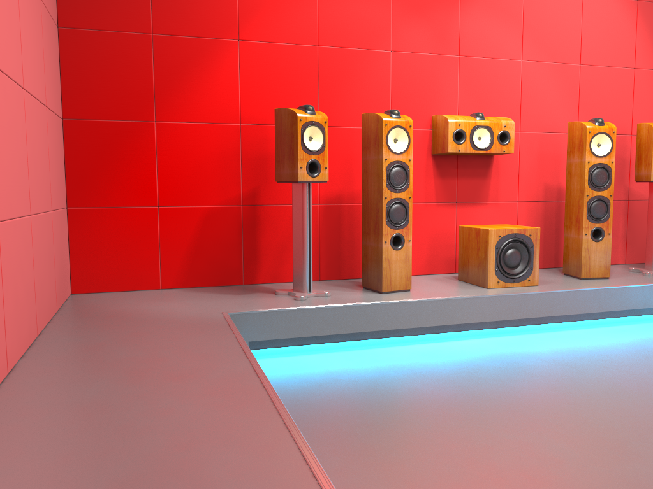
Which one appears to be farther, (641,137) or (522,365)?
(641,137)

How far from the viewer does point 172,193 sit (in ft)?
11.1

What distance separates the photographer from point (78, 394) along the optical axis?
167cm

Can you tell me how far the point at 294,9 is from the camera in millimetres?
3500

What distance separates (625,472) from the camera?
1693 mm

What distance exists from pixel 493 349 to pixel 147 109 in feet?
7.79

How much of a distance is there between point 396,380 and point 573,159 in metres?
2.17

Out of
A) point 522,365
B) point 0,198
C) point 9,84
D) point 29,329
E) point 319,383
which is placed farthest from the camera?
point 522,365

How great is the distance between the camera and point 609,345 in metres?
3.06

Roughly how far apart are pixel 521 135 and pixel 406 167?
1300mm

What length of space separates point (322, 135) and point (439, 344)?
4.29 feet

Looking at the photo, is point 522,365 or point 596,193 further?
point 596,193

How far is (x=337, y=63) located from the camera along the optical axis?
3.61 m

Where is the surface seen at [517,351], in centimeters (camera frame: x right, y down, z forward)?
(100, 56, 295)

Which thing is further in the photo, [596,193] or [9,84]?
[596,193]

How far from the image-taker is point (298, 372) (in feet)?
8.62

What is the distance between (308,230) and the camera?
3143 millimetres

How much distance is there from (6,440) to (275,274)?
91.3 inches

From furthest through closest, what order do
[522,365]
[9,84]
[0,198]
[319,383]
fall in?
[522,365], [319,383], [9,84], [0,198]

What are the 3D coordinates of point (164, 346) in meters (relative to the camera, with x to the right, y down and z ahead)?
(-0.63, 0.39, 2.18)

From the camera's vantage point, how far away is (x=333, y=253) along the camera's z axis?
3720 millimetres

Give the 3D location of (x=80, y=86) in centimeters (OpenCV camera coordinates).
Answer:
(-139, -89, 319)

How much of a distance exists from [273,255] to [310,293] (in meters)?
0.55
